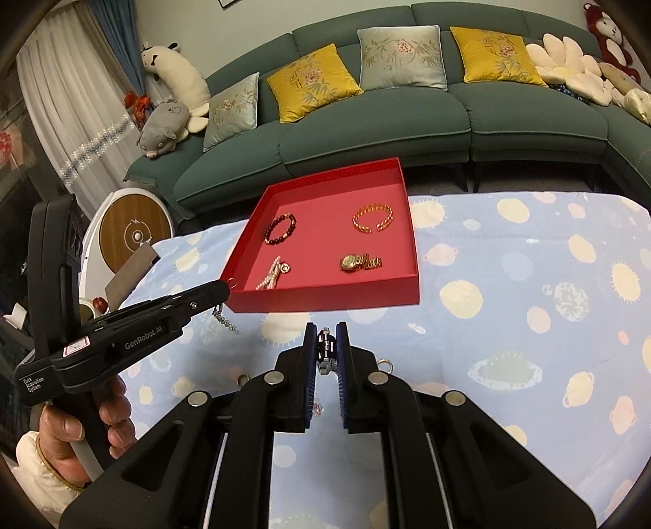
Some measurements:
[INFO] distance camera to pixel (181, 149): 118.9 cm.
[INFO] est. distance pixel (433, 337) to pixel (530, 315): 10.7 cm.
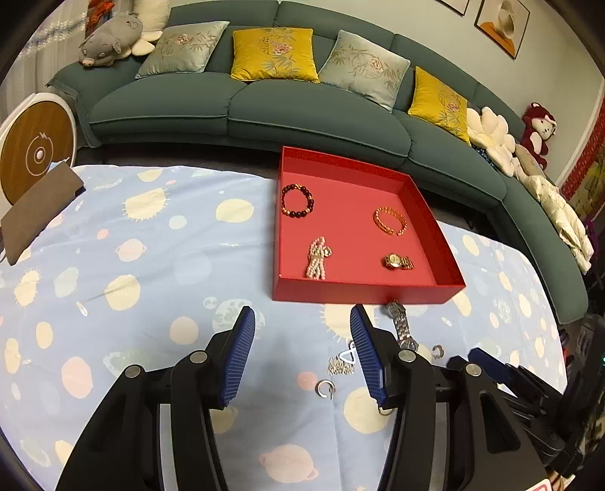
[INFO] distance camera to pixel (273, 448): 14.8 cm.
[INFO] est. distance pixel (277, 301) to pixel (135, 272): 16.6 cm.
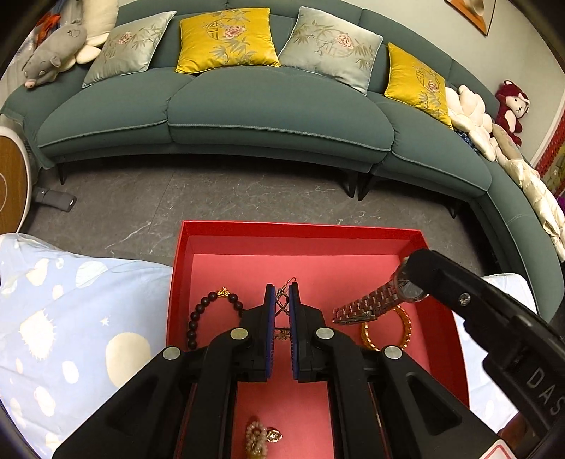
[INFO] distance camera to pixel (399, 261): 23.9 cm.
[INFO] est. distance pixel (132, 171) to pixel (236, 302): 92.6 cm.
